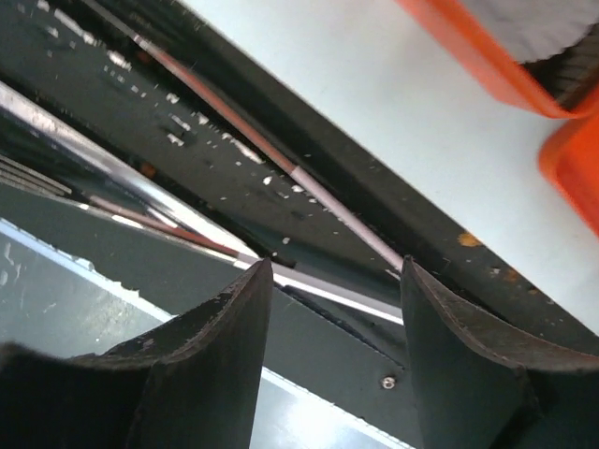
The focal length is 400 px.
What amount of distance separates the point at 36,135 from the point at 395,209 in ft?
0.657

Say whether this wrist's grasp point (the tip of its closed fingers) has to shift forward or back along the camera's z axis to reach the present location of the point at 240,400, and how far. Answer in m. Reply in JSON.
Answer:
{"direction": "back", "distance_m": 0.045}

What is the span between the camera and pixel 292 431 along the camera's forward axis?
0.309 meters

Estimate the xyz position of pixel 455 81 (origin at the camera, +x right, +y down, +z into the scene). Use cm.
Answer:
(8.2, -7.5, 20.5)

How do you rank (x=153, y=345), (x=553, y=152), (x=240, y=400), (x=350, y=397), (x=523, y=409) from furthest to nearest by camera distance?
1. (x=350, y=397)
2. (x=553, y=152)
3. (x=240, y=400)
4. (x=153, y=345)
5. (x=523, y=409)

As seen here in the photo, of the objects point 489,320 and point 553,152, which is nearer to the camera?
point 489,320

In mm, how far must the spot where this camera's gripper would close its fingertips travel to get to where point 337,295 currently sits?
115

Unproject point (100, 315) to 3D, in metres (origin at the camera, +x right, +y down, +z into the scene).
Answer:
(-0.127, 0.059, 0.272)

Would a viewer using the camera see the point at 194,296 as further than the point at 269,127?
Yes

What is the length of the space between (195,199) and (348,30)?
0.125 metres

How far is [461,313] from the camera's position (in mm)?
92

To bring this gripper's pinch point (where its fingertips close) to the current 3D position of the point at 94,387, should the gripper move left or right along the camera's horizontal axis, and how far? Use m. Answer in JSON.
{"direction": "left", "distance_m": 0.036}

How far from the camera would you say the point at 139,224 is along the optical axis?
0.803 ft

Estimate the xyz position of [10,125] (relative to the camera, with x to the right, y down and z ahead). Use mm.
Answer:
(-150, -52, 226)

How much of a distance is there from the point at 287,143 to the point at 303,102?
0.024 meters

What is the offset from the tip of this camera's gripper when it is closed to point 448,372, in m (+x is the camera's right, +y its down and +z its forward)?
(0.019, 0.015, -0.064)

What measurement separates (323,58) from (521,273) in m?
0.181

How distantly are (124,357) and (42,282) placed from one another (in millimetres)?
233

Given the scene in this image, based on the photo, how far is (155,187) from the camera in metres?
0.237

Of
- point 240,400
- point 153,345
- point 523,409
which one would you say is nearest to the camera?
point 523,409

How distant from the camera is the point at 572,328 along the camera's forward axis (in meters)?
0.266

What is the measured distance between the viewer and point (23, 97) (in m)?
0.222

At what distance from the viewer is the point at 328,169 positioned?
0.232m

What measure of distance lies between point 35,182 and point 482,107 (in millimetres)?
250

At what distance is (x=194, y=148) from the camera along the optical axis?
227 mm

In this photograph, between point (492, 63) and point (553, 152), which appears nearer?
point (492, 63)

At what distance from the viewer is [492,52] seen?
0.486 feet
